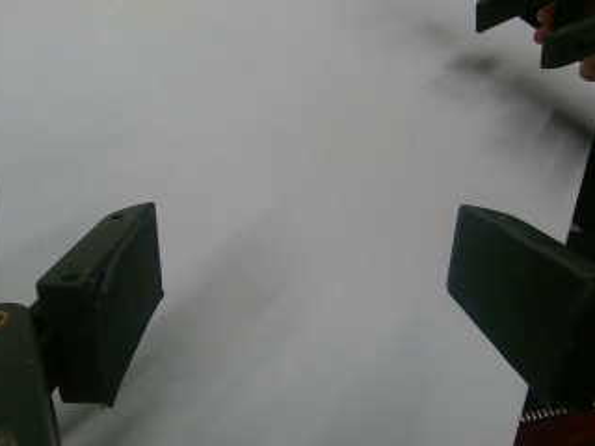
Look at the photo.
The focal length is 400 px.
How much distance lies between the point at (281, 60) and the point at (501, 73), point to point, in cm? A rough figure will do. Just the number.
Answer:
23
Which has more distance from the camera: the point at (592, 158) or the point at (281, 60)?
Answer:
point at (592, 158)
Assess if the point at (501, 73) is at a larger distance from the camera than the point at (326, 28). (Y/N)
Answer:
Y
